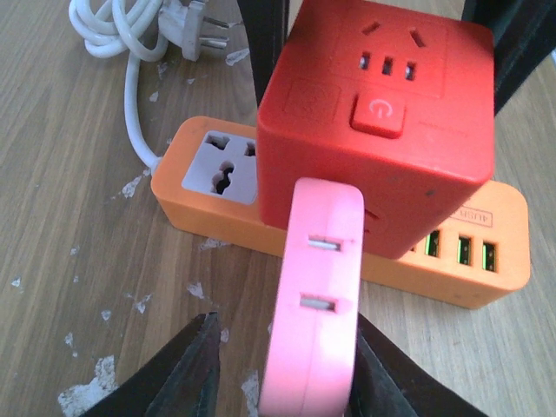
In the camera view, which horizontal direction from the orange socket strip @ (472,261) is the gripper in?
Left.
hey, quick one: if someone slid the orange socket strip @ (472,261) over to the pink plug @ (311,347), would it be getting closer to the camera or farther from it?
Closer.
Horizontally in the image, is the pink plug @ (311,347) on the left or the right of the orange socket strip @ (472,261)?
Left.
